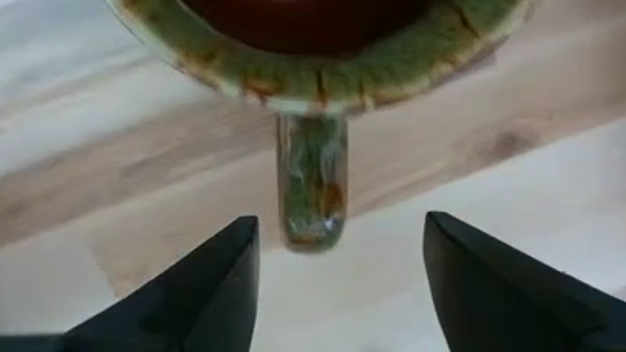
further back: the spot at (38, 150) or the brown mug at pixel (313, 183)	The spot at (38, 150)
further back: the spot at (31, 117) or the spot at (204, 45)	The spot at (31, 117)
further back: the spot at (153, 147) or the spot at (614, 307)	The spot at (153, 147)
